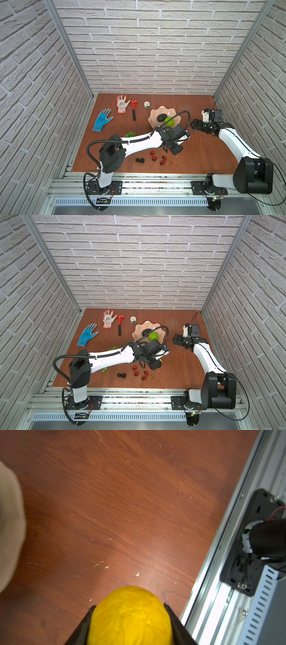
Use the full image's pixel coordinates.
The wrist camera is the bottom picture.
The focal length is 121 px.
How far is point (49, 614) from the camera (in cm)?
19.5
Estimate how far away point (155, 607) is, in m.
0.067
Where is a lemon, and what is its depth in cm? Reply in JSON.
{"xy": [130, 617], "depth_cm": 6.0}
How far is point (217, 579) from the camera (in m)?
0.237
